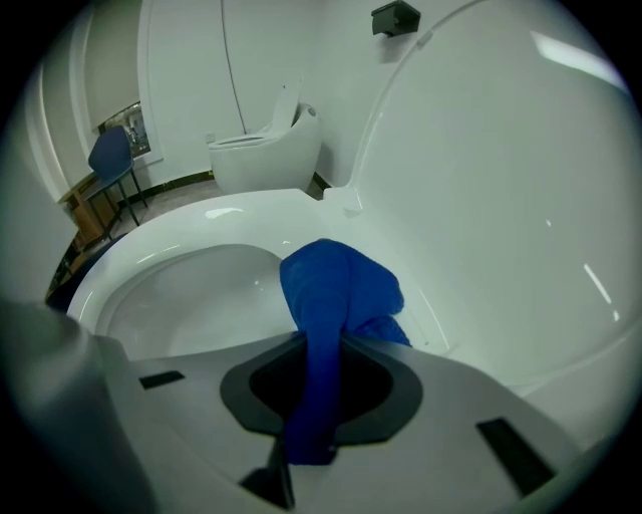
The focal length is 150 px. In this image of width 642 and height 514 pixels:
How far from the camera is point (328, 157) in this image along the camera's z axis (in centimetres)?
101.0

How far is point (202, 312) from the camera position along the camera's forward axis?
0.819 ft

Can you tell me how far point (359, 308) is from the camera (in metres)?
0.10

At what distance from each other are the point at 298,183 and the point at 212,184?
0.94 metres

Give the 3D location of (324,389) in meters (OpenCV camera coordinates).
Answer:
(0.000, 0.084, 0.080)

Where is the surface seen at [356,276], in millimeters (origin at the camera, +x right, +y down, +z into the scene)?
(25, 14, 114)

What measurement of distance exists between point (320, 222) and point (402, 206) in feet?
0.36

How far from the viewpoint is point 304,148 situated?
726mm

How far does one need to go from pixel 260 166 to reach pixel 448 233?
86.5cm

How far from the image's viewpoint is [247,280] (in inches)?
10.16

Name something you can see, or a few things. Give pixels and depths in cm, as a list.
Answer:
- cloth [341,285]: 10.9 cm

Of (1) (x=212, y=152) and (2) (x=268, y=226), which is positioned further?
(1) (x=212, y=152)

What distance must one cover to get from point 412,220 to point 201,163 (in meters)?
1.82

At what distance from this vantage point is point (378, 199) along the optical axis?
206mm

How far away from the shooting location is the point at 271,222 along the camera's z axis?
200 millimetres

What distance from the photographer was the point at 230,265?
228 millimetres

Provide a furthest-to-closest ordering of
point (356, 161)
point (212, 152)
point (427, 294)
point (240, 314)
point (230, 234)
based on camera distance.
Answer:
1. point (212, 152)
2. point (240, 314)
3. point (356, 161)
4. point (230, 234)
5. point (427, 294)

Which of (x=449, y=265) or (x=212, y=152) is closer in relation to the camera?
(x=449, y=265)
